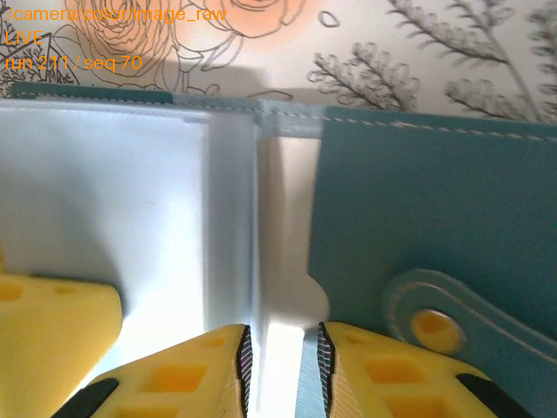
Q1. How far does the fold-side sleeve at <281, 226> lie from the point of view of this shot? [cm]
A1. I'd estimate 9.1 centimetres.

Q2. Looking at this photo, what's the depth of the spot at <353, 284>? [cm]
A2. Estimated at 8.6 centimetres.

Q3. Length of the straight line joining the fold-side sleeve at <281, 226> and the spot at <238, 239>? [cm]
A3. Approximately 1.2 centimetres.

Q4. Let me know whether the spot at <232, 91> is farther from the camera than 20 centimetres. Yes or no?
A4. No.

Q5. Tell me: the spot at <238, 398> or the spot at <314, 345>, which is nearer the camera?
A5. The spot at <238, 398> is closest.

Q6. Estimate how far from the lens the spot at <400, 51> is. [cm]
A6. 7.2 centimetres.

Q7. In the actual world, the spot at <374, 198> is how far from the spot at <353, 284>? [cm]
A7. Around 2.3 centimetres.

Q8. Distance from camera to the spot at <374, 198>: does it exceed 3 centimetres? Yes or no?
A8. Yes.

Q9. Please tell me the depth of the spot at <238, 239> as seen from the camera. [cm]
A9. About 9.2 centimetres.

